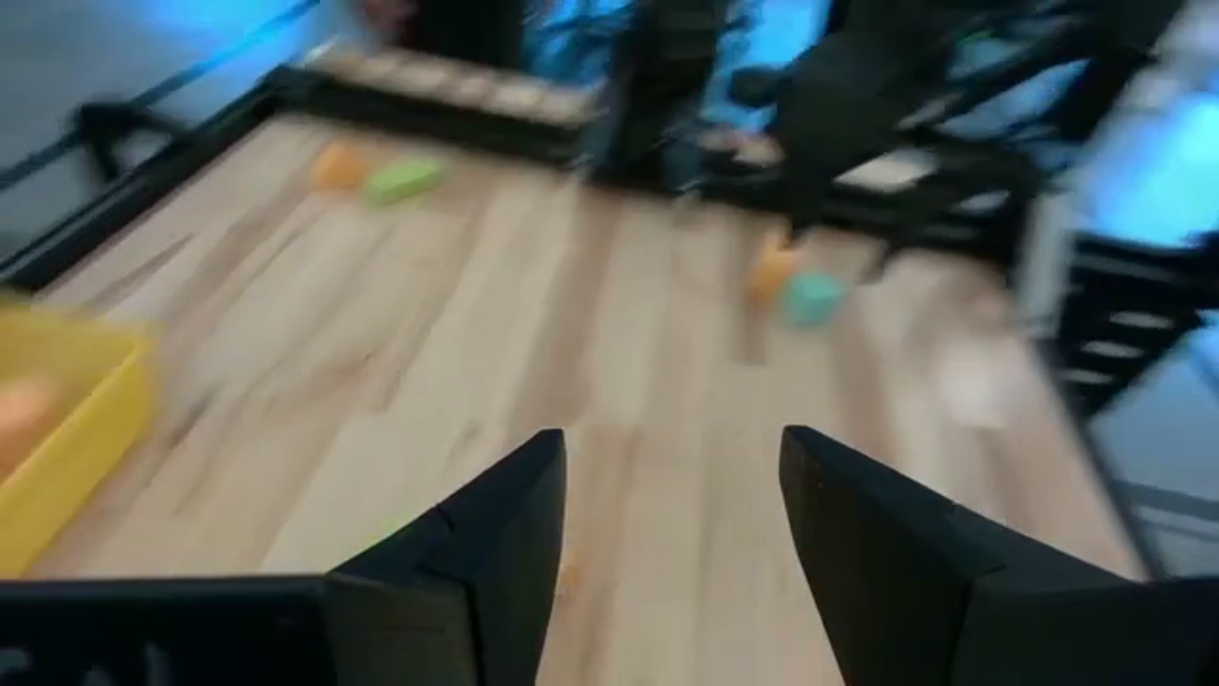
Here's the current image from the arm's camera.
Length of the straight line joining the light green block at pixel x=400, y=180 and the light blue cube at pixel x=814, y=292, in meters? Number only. 0.364
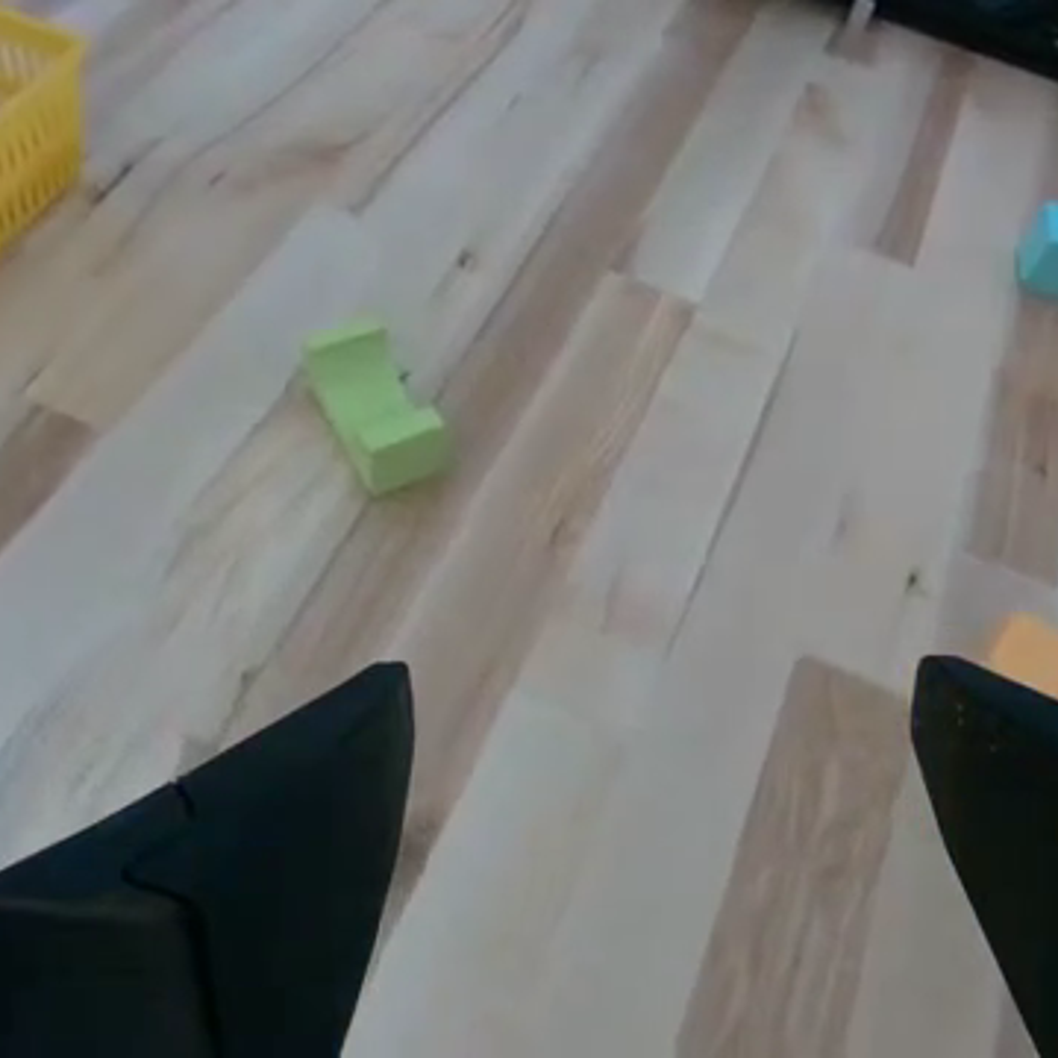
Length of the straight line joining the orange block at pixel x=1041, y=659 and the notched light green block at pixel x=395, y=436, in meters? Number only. 0.234
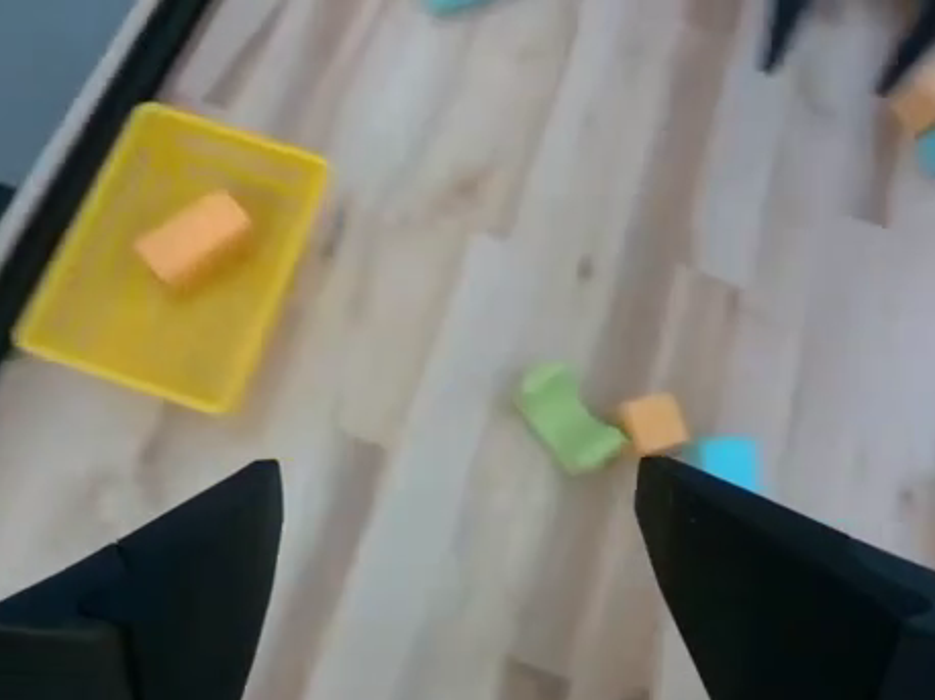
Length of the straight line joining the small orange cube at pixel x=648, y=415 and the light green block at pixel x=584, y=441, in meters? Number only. 0.038
